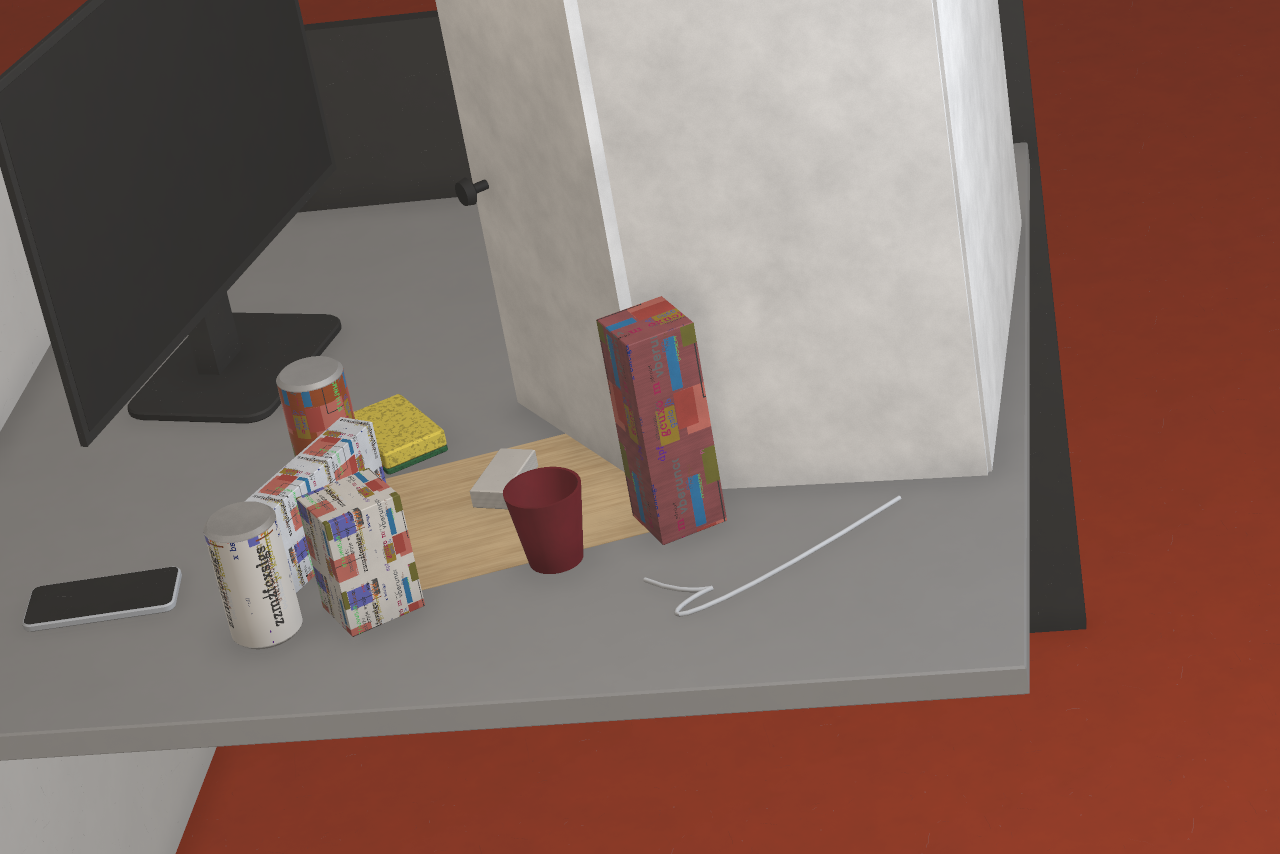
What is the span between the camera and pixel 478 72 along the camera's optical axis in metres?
2.833

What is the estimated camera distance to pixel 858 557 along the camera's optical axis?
2.719m

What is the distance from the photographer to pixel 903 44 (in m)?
2.598

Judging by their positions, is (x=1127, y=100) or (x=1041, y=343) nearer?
(x=1041, y=343)

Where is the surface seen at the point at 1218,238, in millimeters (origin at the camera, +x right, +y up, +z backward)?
(873, 284, -4571)

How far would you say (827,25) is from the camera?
8.531 feet

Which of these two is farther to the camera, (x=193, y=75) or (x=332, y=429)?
(x=193, y=75)

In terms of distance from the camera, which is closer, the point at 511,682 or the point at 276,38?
the point at 511,682

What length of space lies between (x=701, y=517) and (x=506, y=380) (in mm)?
400

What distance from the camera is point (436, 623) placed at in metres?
2.735

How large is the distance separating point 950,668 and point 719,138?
51.1cm

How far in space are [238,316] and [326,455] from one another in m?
0.525

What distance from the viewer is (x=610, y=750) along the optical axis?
3.673 metres

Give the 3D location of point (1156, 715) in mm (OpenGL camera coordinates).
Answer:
(607, -339, -3559)

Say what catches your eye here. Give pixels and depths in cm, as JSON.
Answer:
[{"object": "block", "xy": [501, 476], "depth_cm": 290.4}]

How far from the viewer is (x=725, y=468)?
2.846 m

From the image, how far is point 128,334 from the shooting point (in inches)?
118.52

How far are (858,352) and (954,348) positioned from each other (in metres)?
0.087
